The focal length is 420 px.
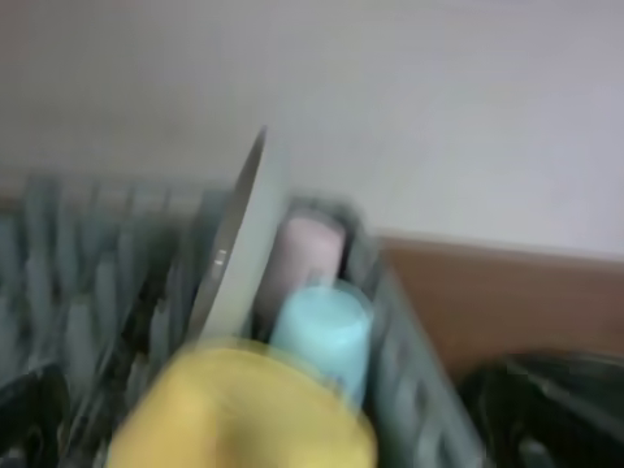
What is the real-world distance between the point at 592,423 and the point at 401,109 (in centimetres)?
55.2

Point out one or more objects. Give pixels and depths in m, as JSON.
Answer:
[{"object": "bowl", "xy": [251, 416], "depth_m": 0.162}]

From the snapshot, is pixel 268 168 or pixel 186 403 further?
pixel 268 168

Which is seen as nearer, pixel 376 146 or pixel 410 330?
pixel 410 330

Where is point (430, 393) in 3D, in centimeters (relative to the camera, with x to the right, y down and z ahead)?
(6.3, 8.5, 23.0)

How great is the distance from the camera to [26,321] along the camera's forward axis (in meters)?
0.326

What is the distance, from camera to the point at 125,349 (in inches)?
13.18

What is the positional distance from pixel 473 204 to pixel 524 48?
0.701 ft

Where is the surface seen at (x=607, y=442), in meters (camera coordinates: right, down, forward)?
(0.043, 0.031, 0.065)

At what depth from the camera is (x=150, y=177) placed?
0.603 m

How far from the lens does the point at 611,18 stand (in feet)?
1.790

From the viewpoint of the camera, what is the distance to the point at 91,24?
20.41 inches

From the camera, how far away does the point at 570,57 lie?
56.2cm

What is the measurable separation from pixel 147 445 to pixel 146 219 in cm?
33.8

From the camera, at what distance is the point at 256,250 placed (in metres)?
0.228

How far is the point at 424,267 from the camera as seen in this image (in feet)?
1.897

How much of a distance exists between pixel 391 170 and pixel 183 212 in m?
0.306

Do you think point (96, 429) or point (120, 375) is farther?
point (120, 375)
